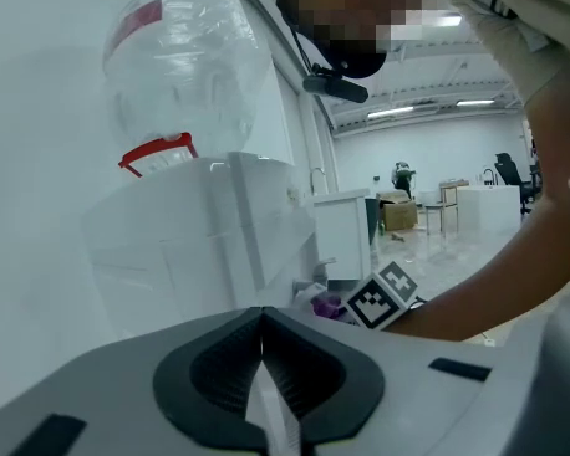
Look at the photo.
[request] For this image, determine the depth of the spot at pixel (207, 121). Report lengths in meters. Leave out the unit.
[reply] 0.202
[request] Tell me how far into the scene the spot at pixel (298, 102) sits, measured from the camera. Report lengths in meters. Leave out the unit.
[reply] 2.941
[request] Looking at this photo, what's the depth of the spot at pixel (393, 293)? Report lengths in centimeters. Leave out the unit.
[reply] 22.1
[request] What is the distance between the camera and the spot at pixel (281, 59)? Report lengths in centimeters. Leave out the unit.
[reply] 191.1
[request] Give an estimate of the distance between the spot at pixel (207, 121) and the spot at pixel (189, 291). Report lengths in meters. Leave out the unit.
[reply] 0.201
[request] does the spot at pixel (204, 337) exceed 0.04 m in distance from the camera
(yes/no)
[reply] Yes
